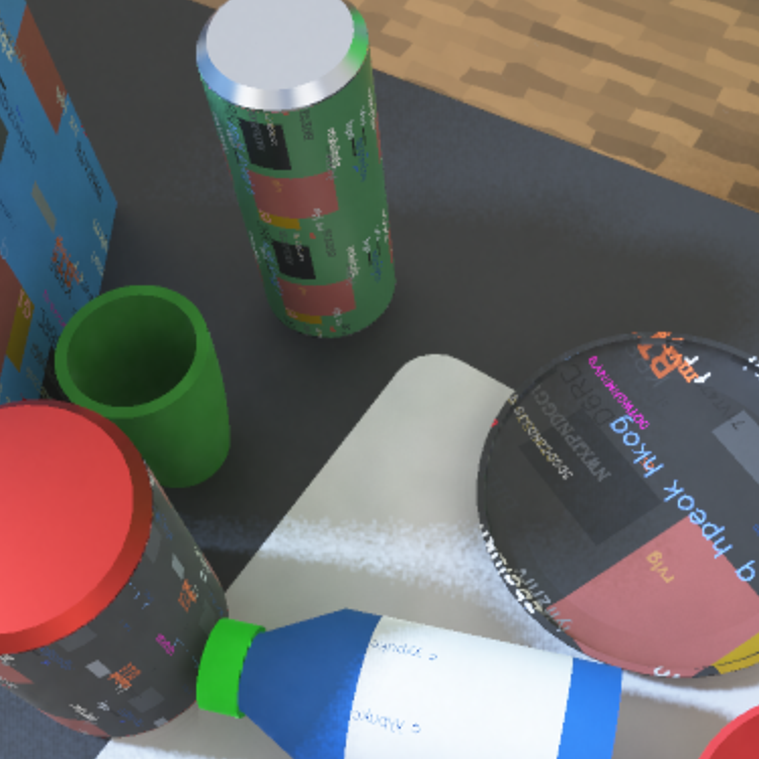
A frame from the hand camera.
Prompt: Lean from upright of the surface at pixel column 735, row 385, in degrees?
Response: 73 degrees

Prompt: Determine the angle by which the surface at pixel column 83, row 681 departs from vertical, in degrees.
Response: 0 degrees

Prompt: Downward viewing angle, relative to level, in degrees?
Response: 60 degrees

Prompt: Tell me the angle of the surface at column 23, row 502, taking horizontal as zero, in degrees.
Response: 0 degrees

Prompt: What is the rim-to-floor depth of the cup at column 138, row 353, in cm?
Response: 6.7 cm

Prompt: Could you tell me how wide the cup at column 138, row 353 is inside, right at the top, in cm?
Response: 4.3 cm

